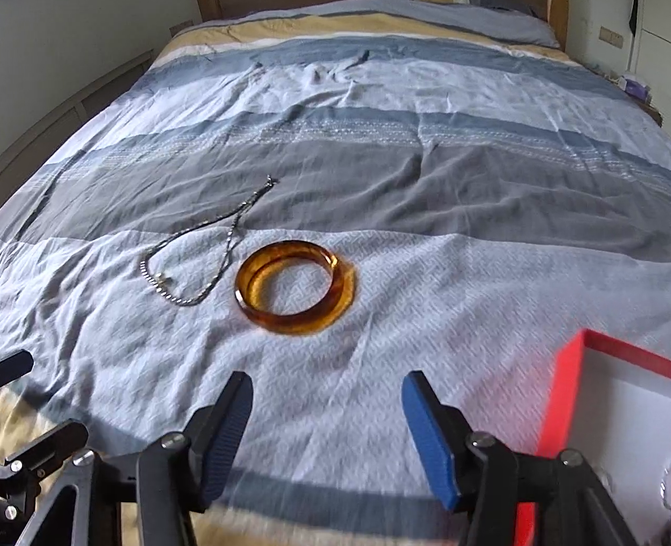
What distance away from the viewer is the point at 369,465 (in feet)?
0.47

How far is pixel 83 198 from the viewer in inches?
14.28

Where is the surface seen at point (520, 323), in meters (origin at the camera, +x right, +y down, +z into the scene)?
(0.121, 0.031, 0.185)

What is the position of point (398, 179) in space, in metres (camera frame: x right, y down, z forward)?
(0.059, -0.088, 0.291)

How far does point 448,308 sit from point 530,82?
24.90 inches

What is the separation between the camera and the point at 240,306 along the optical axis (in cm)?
21.1

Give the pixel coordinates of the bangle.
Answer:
[296,292]

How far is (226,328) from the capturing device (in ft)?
0.67

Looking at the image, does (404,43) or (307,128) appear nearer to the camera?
(307,128)

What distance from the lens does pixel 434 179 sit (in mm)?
288

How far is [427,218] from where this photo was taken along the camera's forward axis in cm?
25.3

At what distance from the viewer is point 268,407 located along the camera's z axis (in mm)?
169

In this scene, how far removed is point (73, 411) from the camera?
0.17 meters

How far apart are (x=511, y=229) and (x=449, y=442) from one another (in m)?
0.21

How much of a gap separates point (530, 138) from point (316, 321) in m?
0.37

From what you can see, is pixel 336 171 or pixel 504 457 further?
pixel 336 171

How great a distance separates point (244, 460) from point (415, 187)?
253mm

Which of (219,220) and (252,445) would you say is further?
(219,220)

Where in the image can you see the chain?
(199, 254)
